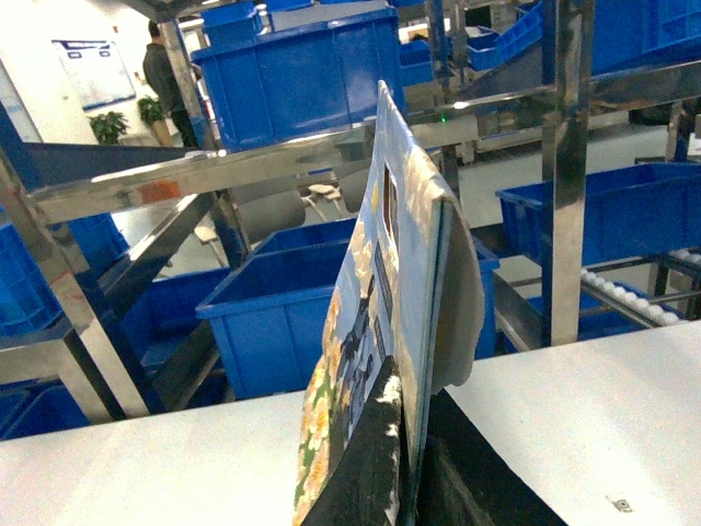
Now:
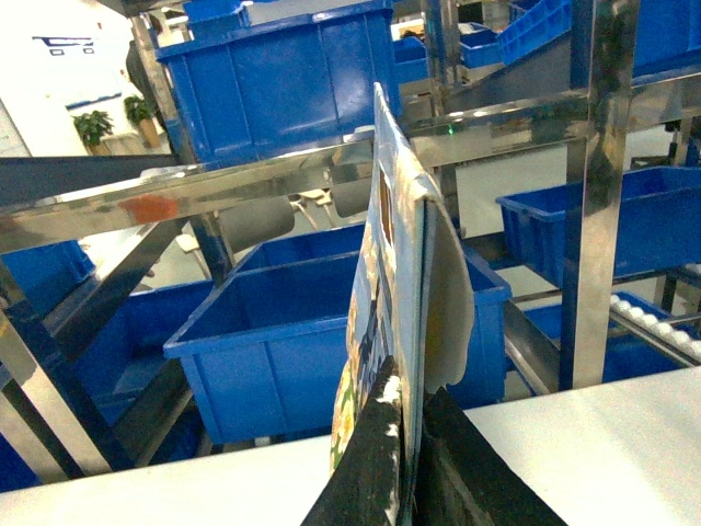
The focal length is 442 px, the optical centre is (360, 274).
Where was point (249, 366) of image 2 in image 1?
[270, 327]
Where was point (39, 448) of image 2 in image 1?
[91, 393]
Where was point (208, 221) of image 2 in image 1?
[227, 216]
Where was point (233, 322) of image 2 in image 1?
[253, 297]
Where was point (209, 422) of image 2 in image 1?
[233, 377]
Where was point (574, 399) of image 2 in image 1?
[552, 355]
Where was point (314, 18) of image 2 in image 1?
[329, 24]
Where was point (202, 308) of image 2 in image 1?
[226, 281]
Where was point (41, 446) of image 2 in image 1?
[92, 391]
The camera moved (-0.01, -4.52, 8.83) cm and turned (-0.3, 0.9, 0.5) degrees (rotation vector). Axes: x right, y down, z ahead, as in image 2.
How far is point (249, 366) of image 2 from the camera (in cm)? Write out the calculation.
Same point in image 1: (270, 327)
Lens distortion: small
Corrected for the turn = (270, 327) rotated by (0.3, -0.9, -0.5) degrees = (263, 326)
Disparity in y = 326 − 366 = -40 px
Pixels from centre = 326 − 274 = 52 px
Depth = (focal length × move down − pixels from centre × move ahead) / disparity = (442 × (-4.52) − 52 × 8.83) / (-40) = (-1997.84 − 459.16) / (-40) = -2457 / (-40) = 61.4 cm
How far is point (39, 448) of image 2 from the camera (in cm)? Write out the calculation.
Same point in image 1: (91, 393)
Lens distortion: small
Corrected for the turn = (91, 393) rotated by (0.3, -0.9, -0.5) degrees = (83, 394)
Disparity in y = 394 − 448 = -54 px
Pixels from centre = 394 − 274 = 120 px
Depth = (focal length × move down − pixels from centre × move ahead) / disparity = (442 × (-4.52) − 120 × 8.83) / (-54) = (-1997.84 − 1059.6) / (-54) = -3057.44 / (-54) = 56.6 cm
